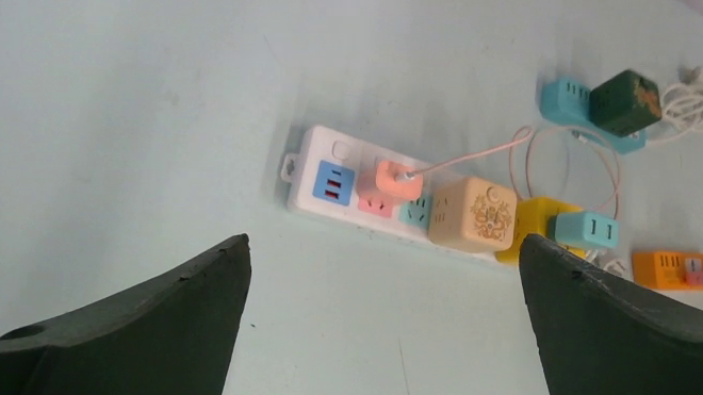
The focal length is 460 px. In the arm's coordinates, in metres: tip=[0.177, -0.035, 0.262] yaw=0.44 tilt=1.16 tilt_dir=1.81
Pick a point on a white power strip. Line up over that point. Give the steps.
White power strip: at (321, 170)
Where the gripper would land: (253, 279)
Offset right in the image ~ 0.047 m
Offset up in the image ~ 0.093 m
Image right, in the arm's axes = (cos(yaw), sin(yaw)) = (cos(0.44), sin(0.44)) = (0.905, 0.426)
Image up, in the arm's axes = (-sin(yaw), cos(yaw)) = (-0.426, 0.905)
Move = offset right * image right + offset up * image up = 0.047 * (0.905, 0.426) + 0.093 * (-0.426, 0.905) = (0.003, 0.104) m
Goal = tip + move = (0.177, -0.035) + (0.003, 0.104) = (0.180, 0.069) m
Distance to move = sqrt(0.003**2 + 0.104**2) = 0.104 m
Lined up before moving (within 0.02 m)? 0.104 >= 0.02, so no
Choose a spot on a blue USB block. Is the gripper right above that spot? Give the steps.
Blue USB block: at (584, 228)
Where the gripper would land: (253, 279)
Offset right in the image ~ 0.246 m
Offset up in the image ~ 0.040 m
Image right, in the arm's axes = (cos(yaw), sin(yaw)) = (cos(0.44), sin(0.44)) = (0.905, 0.426)
Image up, in the arm's axes = (-sin(yaw), cos(yaw)) = (-0.426, 0.905)
Move = offset right * image right + offset up * image up = 0.246 * (0.905, 0.426) + 0.040 * (-0.426, 0.905) = (0.206, 0.141) m
Goal = tip + move = (0.177, -0.035) + (0.206, 0.141) = (0.383, 0.106) m
Distance to move = sqrt(0.206**2 + 0.141**2) = 0.250 m
Lined up (within 0.02 m)? 0.250 >= 0.02, so no
